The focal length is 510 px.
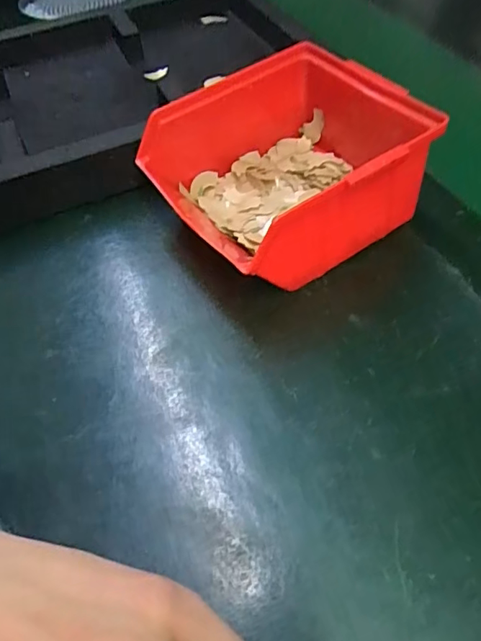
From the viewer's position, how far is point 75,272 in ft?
1.00

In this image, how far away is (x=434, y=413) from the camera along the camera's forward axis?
237 millimetres

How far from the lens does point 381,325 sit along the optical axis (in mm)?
269

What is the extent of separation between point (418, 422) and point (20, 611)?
0.576ft

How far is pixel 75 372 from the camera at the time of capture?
0.869 ft

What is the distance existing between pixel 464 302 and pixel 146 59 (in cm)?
30.2

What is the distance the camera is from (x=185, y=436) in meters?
0.24

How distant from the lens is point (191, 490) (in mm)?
223

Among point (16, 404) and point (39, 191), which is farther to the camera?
point (39, 191)

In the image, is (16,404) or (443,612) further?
(16,404)

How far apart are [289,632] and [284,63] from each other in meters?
0.29

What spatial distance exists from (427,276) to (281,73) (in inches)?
5.85

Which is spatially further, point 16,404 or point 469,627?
point 16,404

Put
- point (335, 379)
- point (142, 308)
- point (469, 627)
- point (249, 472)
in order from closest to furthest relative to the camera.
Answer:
point (469, 627), point (249, 472), point (335, 379), point (142, 308)

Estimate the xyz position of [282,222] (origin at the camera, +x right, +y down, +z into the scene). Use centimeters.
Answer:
(1.9, -4.4, 23.2)

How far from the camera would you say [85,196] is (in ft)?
1.10

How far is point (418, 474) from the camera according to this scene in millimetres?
220

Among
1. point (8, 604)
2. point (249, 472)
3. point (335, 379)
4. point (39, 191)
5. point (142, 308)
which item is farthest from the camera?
point (39, 191)

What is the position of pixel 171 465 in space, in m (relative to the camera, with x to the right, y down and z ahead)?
(-0.031, 0.065, 0.230)

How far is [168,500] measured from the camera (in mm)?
221

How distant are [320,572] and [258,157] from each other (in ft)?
0.83

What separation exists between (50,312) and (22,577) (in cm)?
17.7

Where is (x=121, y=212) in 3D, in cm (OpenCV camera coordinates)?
(-7.8, -7.1, 33.4)
